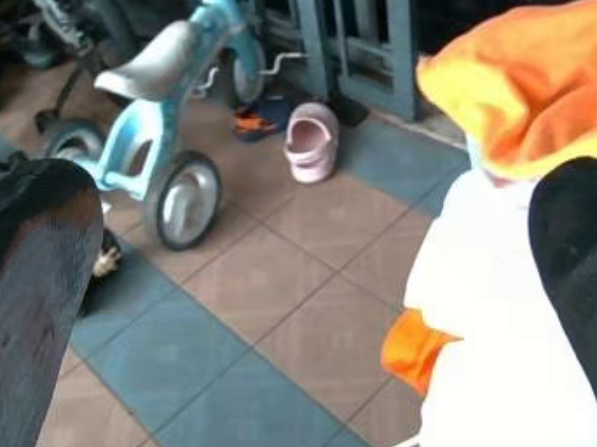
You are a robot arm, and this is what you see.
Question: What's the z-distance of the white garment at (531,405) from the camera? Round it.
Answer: 0.3 m

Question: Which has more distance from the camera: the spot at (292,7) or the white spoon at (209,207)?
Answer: I can't spot any white spoon.

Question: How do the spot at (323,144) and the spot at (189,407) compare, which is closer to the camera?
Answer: The spot at (189,407)

